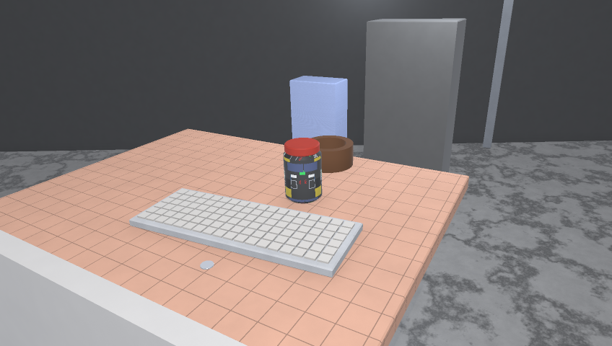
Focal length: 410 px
Could you estimate how far the jar near (302, 170) is from the camera? (Unit: inches) Roughly is fine. Don't use digits. Twenty-eight inches.
If I'm looking through this camera, how far away is the keyboard near (253, 229)? (Unit: inches) Roughly is fine. Don't use digits. Twenty-five inches.
How far from the camera would you say point (533, 250) is? (Unit: inches) Roughly is fine. Don't use digits. Seventy-four inches.
camera to point (268, 258) distance pls
(Unit: inches) Roughly is fine. Don't use digits. Twenty-two inches.
Could you work out the distance between point (533, 250) and the jar near (302, 170)? (Unit: inches) Roughly is fine. Don't use digits. Sixty-three inches.
what depth is point (209, 208) at
(Unit: inches) Roughly is fine. Don't use digits. Twenty-seven inches.
